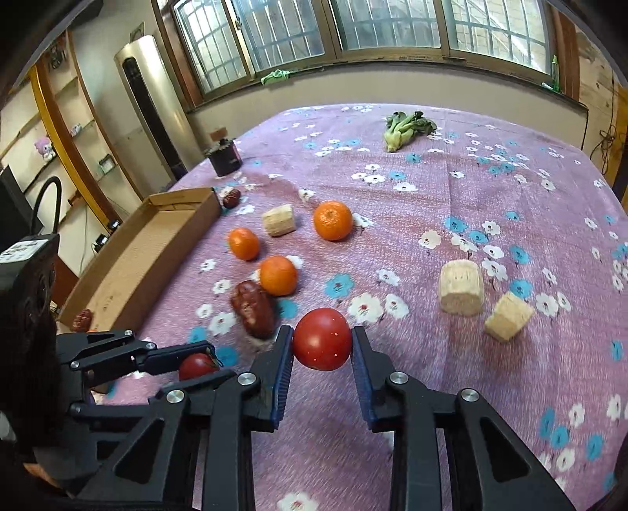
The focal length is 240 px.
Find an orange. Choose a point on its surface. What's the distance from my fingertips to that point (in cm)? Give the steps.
Where the fingertips would meet: pixel (322, 337), depth ≈ 12.9 cm
Orange: pixel (278, 272), depth ≈ 18.7 cm
Forward = object depth - fingertip depth = 18.7 - 12.9 = 5.8 cm
Right of the fingertips ≈ -3.4 cm
Down from the fingertips ≈ -3.5 cm
Distance = √(forward² + right² + down²) = √(5.8² + (-3.4)² + (-3.5)²) = 7.6 cm
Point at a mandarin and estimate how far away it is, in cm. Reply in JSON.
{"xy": [243, 242], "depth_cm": 22.0}
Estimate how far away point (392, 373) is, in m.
0.081
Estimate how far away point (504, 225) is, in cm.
19.3
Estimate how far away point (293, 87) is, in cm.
114.0
